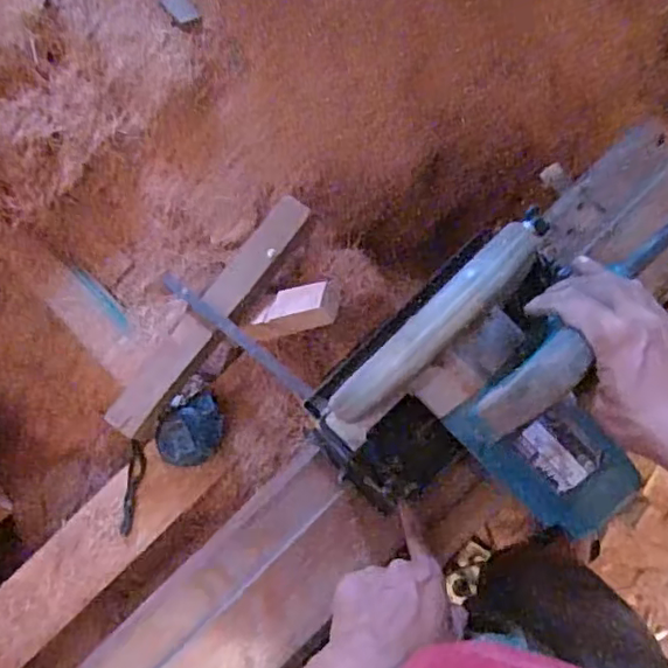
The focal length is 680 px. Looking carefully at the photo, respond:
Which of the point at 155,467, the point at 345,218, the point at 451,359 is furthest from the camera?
the point at 345,218

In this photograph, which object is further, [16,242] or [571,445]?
[16,242]

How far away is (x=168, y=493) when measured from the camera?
69.4 centimetres

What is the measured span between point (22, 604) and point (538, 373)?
0.574 meters

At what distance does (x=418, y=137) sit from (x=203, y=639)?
57.6cm

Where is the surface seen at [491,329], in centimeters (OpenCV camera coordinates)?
(12.0, -0.3, 51.8)

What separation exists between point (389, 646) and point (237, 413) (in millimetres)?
306

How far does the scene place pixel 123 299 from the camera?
0.739 meters

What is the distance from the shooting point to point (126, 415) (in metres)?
0.653

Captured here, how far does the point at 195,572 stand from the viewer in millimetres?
624

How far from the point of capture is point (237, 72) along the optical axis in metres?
0.719

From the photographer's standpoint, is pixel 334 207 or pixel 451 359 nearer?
pixel 451 359

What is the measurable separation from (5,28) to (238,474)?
1.653 ft

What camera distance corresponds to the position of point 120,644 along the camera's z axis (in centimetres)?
62.5

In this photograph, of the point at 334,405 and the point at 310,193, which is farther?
the point at 310,193

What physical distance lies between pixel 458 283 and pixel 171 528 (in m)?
0.414

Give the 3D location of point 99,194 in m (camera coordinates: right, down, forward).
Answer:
(-0.247, -0.147, 0.718)

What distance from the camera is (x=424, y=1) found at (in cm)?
78.1

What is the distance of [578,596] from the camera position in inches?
30.02

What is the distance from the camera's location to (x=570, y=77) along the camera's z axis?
2.977 feet

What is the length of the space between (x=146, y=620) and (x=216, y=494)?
13.4 centimetres

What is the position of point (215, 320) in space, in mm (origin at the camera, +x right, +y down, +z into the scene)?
(-113, -13, 649)

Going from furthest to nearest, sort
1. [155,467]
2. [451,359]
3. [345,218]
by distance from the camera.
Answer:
[345,218], [155,467], [451,359]
